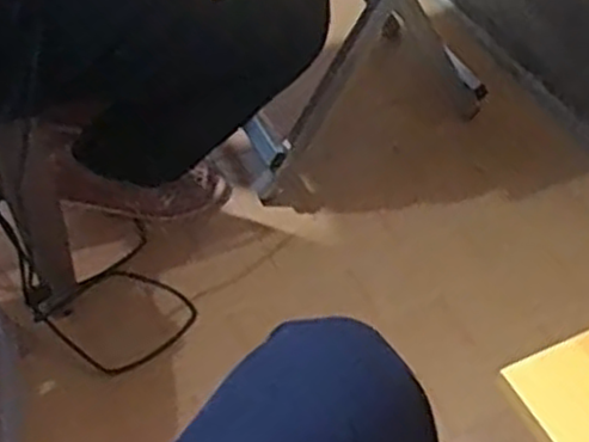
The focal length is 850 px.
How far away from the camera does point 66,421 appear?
966 millimetres

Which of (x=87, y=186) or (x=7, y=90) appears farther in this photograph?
(x=87, y=186)

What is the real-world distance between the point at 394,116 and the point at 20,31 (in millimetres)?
636

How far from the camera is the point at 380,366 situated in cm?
52.0

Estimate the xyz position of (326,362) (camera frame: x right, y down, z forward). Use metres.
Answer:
(0.019, 0.084, 0.515)

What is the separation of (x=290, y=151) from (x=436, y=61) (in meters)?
0.299

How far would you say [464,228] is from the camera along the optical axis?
1119mm

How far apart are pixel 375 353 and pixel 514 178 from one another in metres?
0.788

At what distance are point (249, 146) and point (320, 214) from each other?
15.1 centimetres

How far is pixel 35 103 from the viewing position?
80.4 centimetres

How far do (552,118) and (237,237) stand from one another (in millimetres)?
503

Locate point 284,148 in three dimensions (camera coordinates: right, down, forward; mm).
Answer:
(-13, -95, 1111)

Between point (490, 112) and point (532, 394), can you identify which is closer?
point (532, 394)

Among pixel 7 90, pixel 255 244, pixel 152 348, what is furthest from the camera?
pixel 255 244

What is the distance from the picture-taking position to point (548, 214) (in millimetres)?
1125

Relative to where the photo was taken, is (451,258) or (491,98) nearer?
(451,258)

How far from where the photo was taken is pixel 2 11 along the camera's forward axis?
77.2 centimetres

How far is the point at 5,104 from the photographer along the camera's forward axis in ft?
2.598

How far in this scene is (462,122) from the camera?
1270mm

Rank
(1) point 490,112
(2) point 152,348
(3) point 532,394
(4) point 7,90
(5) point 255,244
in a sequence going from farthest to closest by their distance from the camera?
(1) point 490,112
(5) point 255,244
(2) point 152,348
(4) point 7,90
(3) point 532,394

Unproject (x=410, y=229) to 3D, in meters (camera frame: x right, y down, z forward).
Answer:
(0.151, 0.011, 1.134)

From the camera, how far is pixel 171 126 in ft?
3.271

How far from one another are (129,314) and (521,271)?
18.74 inches
